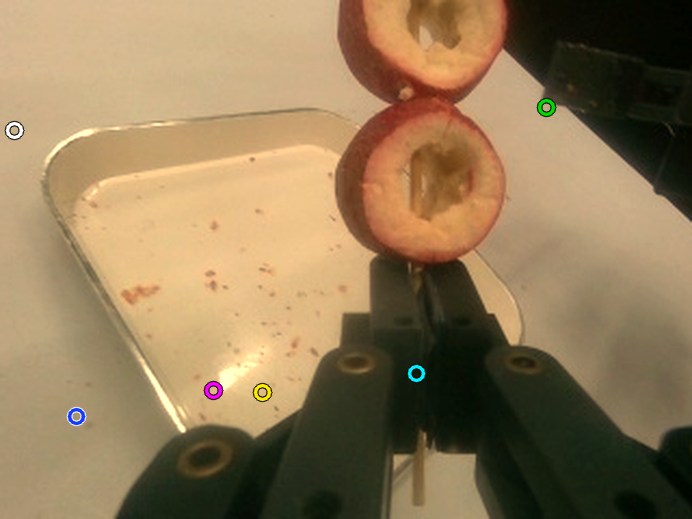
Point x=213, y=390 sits 144 millimeters from the camera.
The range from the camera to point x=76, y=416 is 127 millimeters.
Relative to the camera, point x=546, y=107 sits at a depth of 445 millimeters.
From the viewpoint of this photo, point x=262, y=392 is 149 millimeters away.
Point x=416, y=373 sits 75 millimeters from the camera.
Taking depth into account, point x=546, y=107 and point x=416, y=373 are 445 millimeters apart.
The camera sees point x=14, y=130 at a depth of 174 millimeters.
